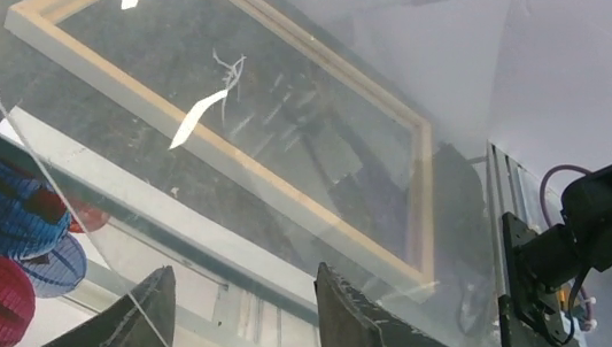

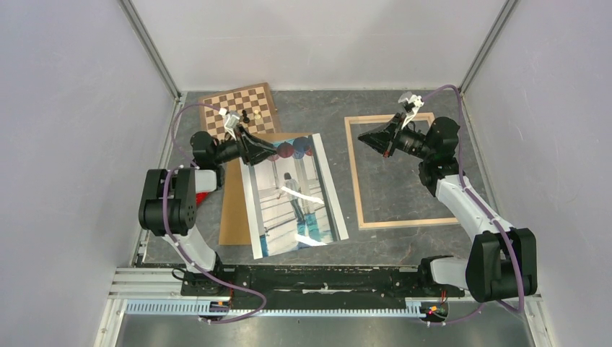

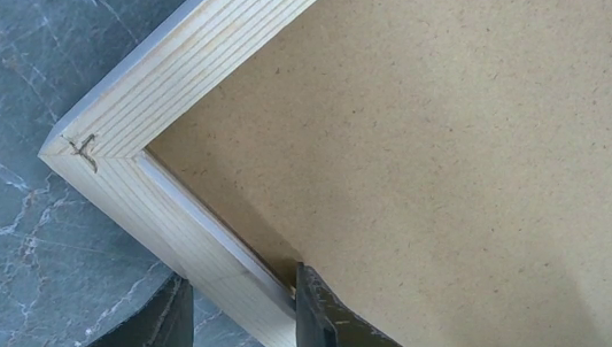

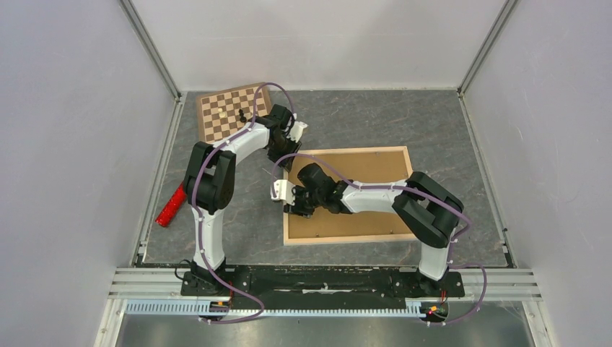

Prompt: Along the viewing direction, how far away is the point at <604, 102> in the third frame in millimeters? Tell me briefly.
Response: Roughly 149 millimetres from the viewpoint.

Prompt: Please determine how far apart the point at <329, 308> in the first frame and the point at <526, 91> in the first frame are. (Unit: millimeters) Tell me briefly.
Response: Roughly 825 millimetres.

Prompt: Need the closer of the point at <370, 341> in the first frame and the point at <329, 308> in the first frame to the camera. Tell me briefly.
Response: The point at <370, 341> in the first frame, it seems.

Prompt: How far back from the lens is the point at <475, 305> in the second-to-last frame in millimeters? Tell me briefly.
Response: Around 173 millimetres.

